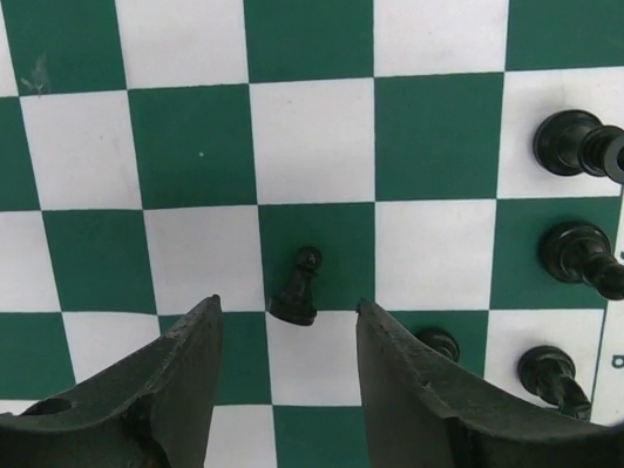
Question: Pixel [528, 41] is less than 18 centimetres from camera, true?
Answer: Yes

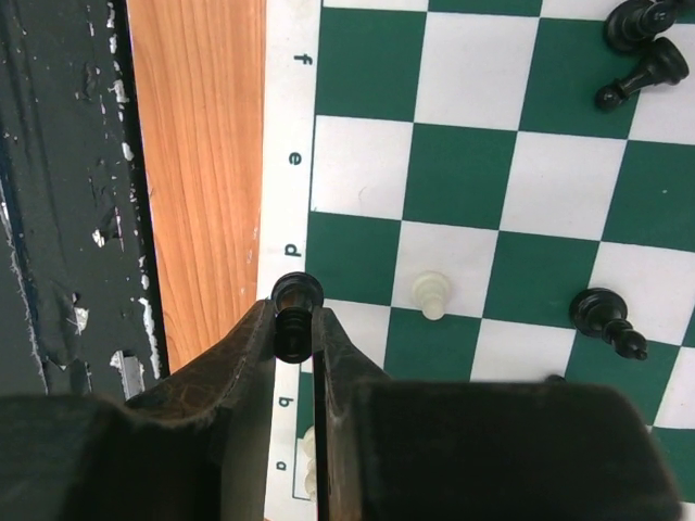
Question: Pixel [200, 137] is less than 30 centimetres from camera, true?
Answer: Yes

